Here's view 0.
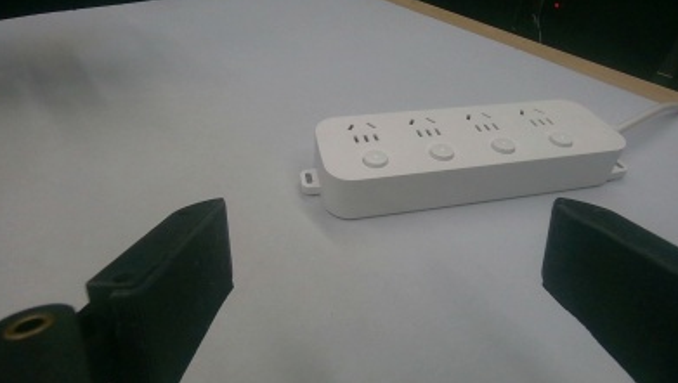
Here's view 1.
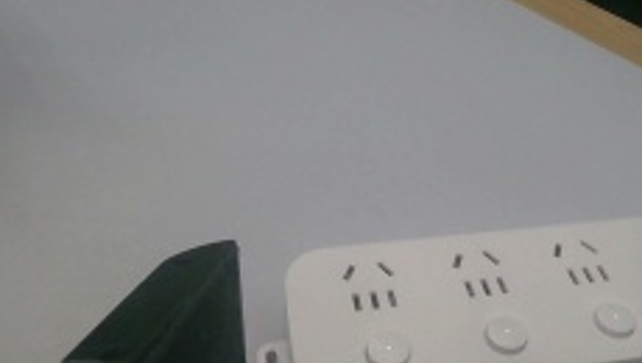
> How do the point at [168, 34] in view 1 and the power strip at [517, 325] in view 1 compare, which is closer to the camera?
the power strip at [517, 325] in view 1
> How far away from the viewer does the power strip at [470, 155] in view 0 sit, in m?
0.228 m
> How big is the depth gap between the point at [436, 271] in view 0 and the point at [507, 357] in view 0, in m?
0.034 m
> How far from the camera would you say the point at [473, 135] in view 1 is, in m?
0.343 m
